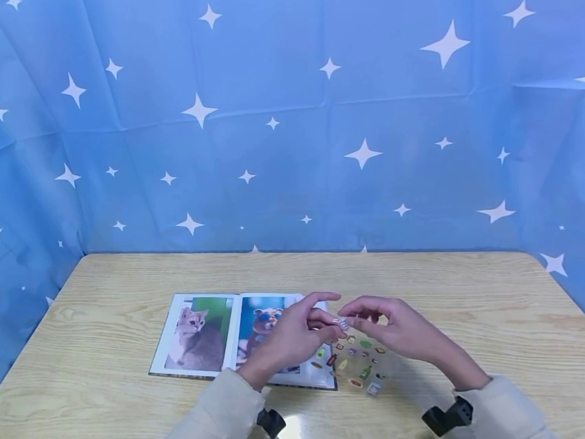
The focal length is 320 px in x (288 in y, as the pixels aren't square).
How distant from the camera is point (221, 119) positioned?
0.544 meters

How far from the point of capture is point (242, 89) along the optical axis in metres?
0.518

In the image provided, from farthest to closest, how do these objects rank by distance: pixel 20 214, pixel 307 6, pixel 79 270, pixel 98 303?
pixel 79 270 → pixel 98 303 → pixel 20 214 → pixel 307 6

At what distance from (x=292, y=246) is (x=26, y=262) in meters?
0.549

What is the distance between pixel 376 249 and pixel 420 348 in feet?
1.081

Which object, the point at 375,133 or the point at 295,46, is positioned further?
the point at 375,133

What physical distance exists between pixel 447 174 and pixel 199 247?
1.713ft

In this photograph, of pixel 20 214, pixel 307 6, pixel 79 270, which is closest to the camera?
pixel 307 6

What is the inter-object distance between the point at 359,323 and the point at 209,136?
16.23 inches

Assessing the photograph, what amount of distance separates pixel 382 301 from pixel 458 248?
361mm

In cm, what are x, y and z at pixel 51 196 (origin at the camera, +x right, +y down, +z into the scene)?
(-50.9, -5.3, 60.5)

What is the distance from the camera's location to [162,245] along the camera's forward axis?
2.356 ft

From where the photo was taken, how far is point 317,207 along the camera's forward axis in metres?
0.679

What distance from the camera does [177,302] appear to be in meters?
0.627

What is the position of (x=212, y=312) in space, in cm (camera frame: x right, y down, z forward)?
(-15.3, 19.7, 60.9)

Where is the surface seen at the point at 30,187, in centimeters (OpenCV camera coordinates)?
(-51.5, -7.0, 55.6)

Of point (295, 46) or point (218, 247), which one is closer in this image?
point (295, 46)

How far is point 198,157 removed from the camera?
23.31 inches

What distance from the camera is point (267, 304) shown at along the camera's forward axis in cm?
61.4

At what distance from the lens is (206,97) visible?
51.9 cm

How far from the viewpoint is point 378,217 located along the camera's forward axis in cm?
69.9

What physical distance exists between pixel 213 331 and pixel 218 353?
0.044 meters

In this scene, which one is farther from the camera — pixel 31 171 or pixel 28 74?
pixel 31 171
